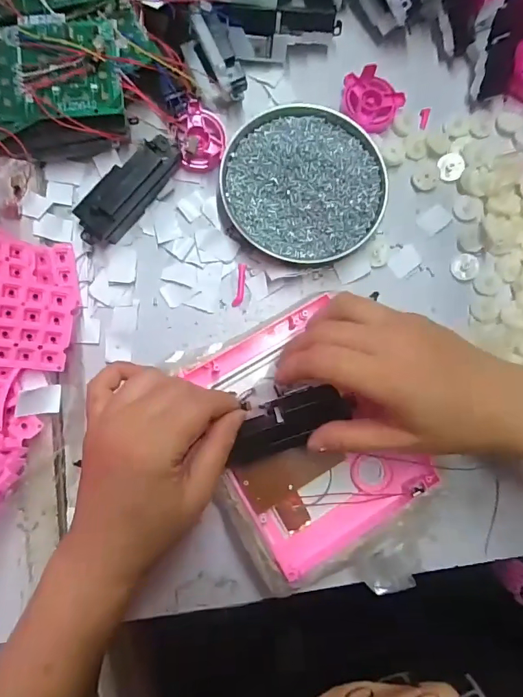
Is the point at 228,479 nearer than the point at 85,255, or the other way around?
the point at 228,479

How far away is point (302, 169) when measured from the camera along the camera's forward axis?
1.181 feet

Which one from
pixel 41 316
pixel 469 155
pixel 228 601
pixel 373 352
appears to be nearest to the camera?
pixel 373 352

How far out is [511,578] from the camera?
834mm

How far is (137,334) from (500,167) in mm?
350

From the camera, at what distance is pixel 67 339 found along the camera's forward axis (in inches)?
12.40

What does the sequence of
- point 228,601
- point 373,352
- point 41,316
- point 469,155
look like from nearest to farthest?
point 373,352 < point 41,316 < point 228,601 < point 469,155

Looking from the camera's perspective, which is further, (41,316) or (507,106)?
(507,106)

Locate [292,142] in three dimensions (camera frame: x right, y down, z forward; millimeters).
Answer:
(25, -170, 361)

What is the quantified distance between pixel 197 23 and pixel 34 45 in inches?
4.93

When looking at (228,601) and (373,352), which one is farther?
(228,601)

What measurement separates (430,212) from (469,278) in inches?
2.71

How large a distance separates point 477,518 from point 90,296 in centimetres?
36.3

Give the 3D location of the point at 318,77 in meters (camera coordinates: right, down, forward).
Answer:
(0.052, -0.252, 0.407)

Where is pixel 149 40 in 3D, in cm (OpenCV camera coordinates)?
(-8.7, -23.8, 33.9)

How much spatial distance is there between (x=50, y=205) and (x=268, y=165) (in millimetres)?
181

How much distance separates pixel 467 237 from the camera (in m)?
0.388

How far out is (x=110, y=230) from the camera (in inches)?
13.55

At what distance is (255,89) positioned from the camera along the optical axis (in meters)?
0.391

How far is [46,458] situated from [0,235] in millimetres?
161

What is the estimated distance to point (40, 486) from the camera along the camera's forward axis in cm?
32.3

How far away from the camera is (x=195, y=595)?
33.7cm

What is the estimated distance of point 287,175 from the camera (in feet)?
1.190
